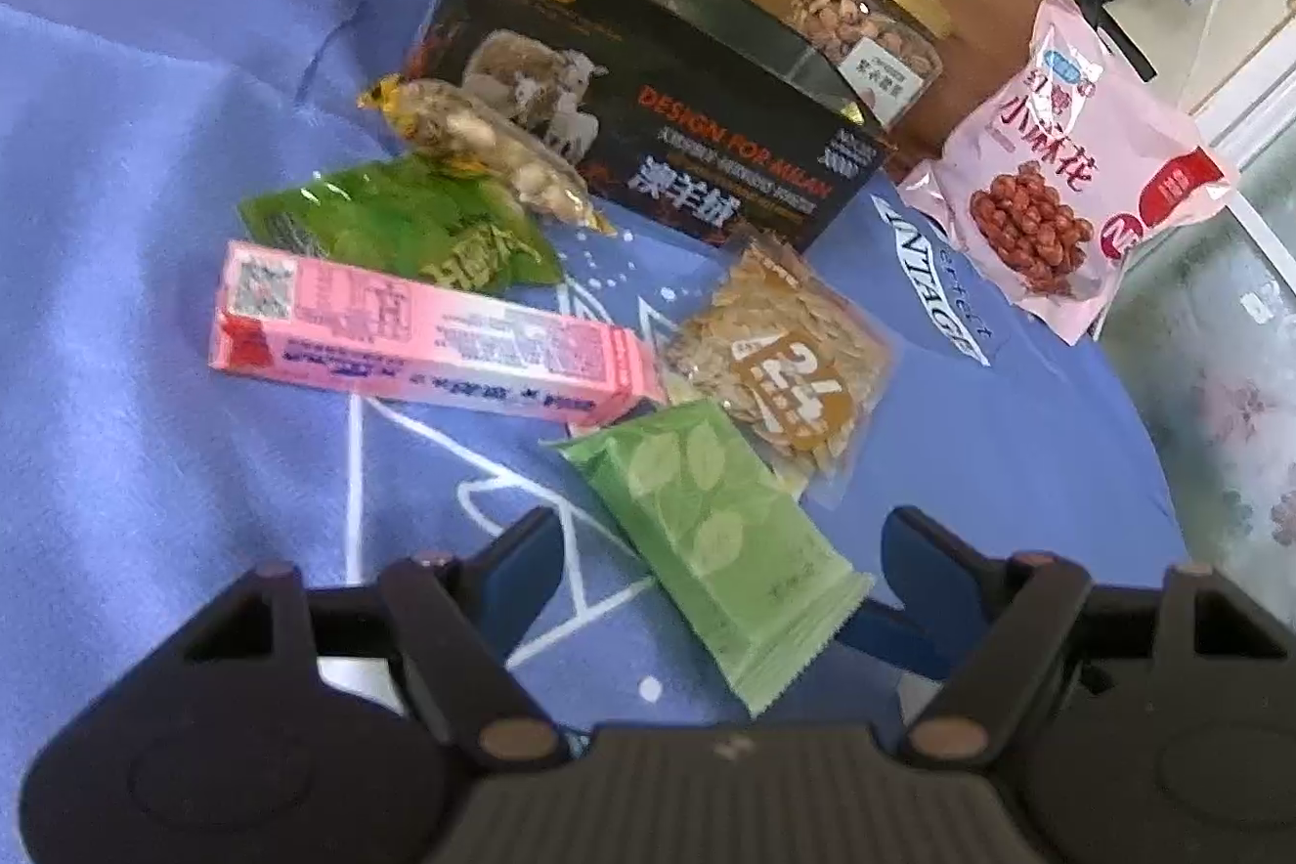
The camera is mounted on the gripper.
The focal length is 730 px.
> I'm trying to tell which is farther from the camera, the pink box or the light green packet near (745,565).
light green packet
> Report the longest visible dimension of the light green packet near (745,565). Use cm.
7.8
